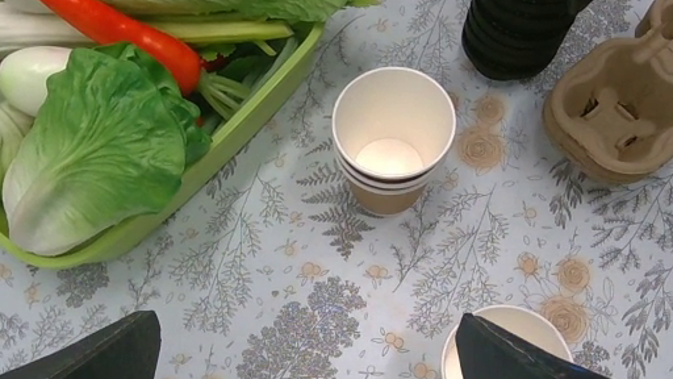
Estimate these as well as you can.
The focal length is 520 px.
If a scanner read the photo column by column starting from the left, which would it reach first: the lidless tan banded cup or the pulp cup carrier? the lidless tan banded cup
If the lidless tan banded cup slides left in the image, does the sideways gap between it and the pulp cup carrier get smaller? no
